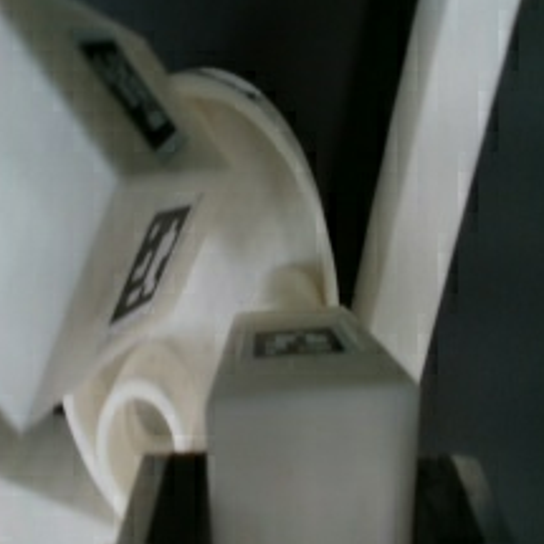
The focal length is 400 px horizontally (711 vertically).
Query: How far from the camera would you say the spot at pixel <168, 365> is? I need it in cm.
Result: 15.4 centimetres.
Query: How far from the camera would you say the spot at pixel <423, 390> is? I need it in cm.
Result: 17.4 centimetres.
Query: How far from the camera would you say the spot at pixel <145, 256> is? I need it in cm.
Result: 9.8 centimetres.
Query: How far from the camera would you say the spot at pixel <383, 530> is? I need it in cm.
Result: 7.2 centimetres.
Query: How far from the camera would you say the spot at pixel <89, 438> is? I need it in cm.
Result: 14.8 centimetres.
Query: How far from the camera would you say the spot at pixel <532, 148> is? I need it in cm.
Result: 15.4 centimetres.
